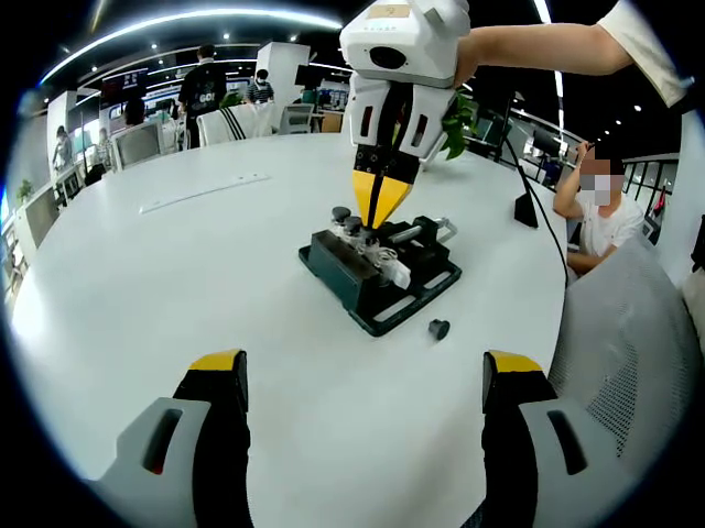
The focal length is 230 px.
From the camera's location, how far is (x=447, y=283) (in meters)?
0.250

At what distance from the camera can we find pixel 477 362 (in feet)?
0.565

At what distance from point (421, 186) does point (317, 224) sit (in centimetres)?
33.2

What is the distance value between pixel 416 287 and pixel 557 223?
71.2cm

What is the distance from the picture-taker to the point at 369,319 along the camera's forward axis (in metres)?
0.196

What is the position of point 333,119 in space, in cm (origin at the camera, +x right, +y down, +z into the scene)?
(-48.5, -239.8, 358.0)

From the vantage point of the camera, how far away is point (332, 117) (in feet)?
11.704

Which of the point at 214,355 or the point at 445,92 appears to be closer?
the point at 214,355

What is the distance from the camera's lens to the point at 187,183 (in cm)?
42.1

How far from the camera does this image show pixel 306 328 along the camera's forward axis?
18.5 centimetres

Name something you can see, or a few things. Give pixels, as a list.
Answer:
- grey mesh chair [622,331]

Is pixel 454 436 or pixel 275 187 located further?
pixel 275 187

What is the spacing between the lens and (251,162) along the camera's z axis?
562 millimetres

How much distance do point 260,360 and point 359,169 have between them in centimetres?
16.9

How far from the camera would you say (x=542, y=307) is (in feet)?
0.787

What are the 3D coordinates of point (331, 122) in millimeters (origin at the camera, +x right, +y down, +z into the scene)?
(-526, -2349, 3615)

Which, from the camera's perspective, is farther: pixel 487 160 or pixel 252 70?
pixel 252 70

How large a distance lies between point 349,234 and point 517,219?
0.496m
